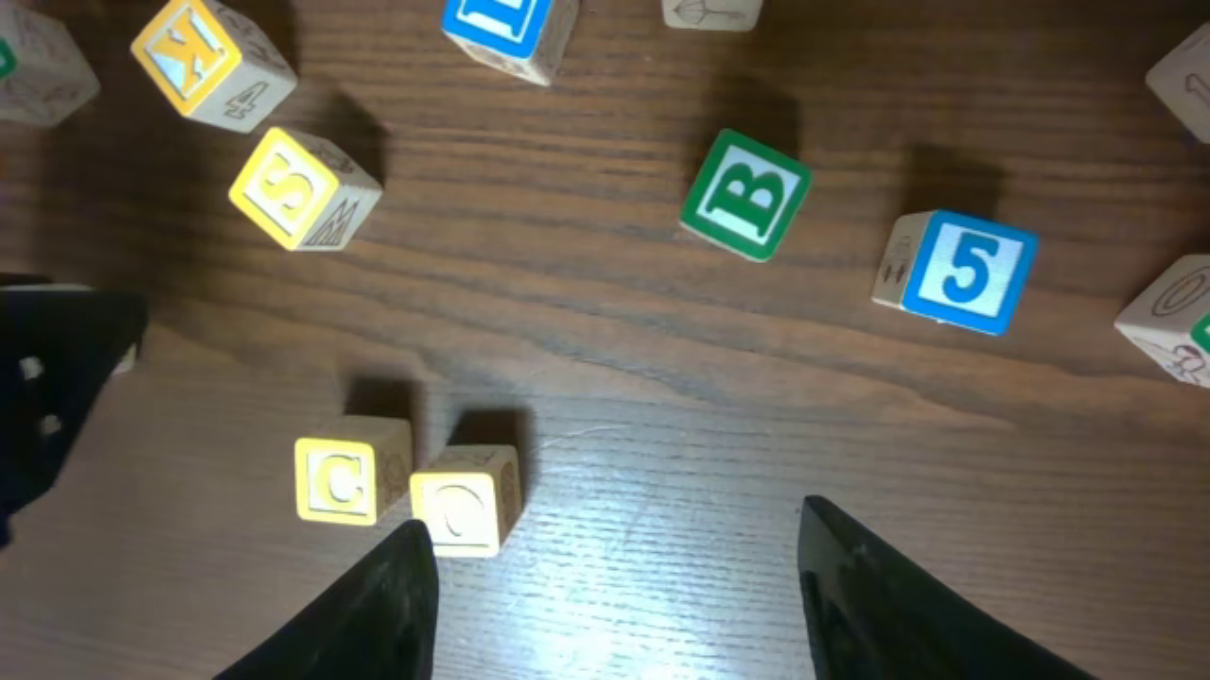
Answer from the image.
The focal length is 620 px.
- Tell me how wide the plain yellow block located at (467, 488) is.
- Probably around 38 millimetres.
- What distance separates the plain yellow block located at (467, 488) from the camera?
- 203 millimetres, roughly.
